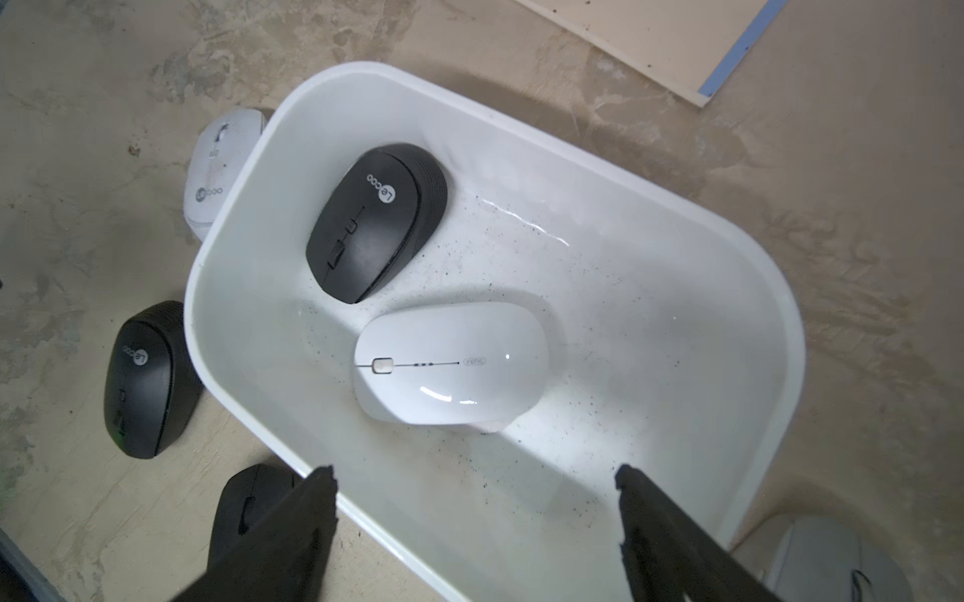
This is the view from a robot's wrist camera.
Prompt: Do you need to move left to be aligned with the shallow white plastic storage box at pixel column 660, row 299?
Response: No.

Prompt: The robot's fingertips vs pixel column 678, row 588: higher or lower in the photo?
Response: Higher.

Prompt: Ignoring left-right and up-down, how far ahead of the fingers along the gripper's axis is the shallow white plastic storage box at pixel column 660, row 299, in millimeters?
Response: 106 mm.

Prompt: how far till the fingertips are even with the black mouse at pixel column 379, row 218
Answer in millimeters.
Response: 128 mm.

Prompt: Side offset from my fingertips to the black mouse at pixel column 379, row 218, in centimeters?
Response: 5.7 cm left.

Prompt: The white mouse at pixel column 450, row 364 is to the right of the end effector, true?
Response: No.

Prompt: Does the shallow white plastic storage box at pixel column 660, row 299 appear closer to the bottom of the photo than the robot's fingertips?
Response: No.

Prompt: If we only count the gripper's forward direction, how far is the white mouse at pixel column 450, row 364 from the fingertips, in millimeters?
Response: 79 mm.

